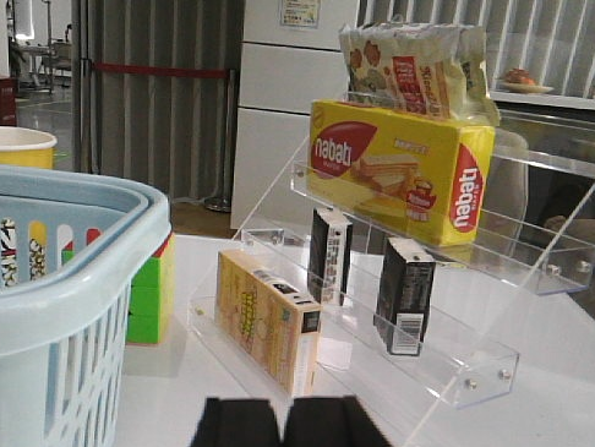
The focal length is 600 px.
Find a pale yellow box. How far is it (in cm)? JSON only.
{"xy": [411, 172], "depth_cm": 47.5}
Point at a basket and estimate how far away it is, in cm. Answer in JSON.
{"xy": [3, 336], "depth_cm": 20.6}
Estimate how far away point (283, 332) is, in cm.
49.6
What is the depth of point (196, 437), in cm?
9.9
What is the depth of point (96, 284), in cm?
24.0
